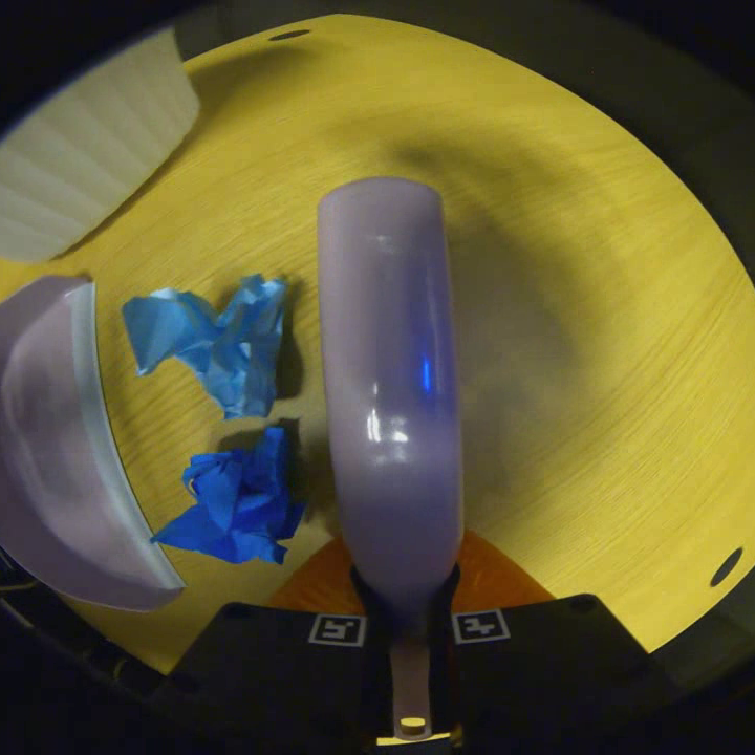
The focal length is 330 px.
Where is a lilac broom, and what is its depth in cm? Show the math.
Location: (388, 397)
Endpoints: (326, 406), (458, 395)
Apparent size = sqrt((458 - 326)^2 + (406 - 395)^2) = 132 px
Actual size: about 3.7 cm
Depth = focal length * actual size / apparent size = 330 * 3.7 / 132 = 9.2 cm
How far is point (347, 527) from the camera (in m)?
0.096
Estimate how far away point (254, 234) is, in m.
0.133
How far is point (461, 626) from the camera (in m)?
0.061
